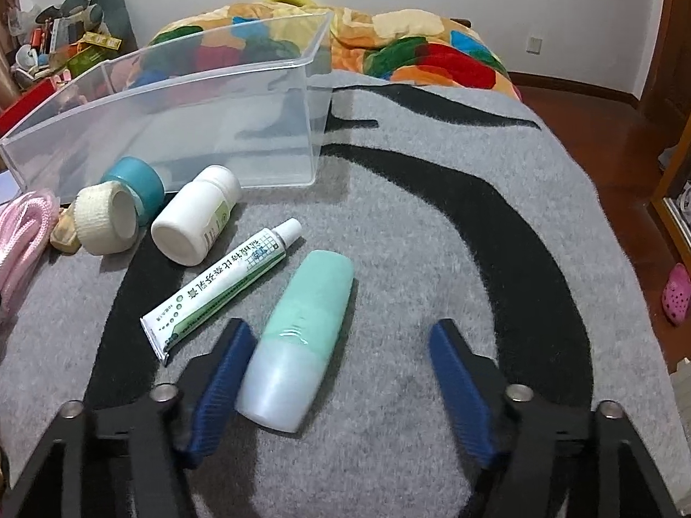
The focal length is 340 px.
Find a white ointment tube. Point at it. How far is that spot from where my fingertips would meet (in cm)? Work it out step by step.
Where the fingertips would meet: at (340, 335), depth ≈ 12.9 cm
White ointment tube: at (225, 287), depth ≈ 13.0 cm
Ahead = object depth - fingertip depth = 13.0 - 12.9 = 0.1 cm
Right of the fingertips ≈ -4.6 cm
Down from the fingertips ≈ -1.8 cm
Total distance = √(ahead² + right² + down²) = √(0.1² + (-4.6)² + (-1.8)²) = 4.9 cm
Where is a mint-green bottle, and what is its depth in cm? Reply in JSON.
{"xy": [299, 339], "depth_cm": 10.1}
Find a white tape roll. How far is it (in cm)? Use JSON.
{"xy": [104, 218], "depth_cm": 13.9}
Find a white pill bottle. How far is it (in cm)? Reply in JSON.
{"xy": [195, 224], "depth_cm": 13.9}
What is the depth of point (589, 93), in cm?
153.2
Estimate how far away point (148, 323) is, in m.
0.12
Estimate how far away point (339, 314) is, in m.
0.12
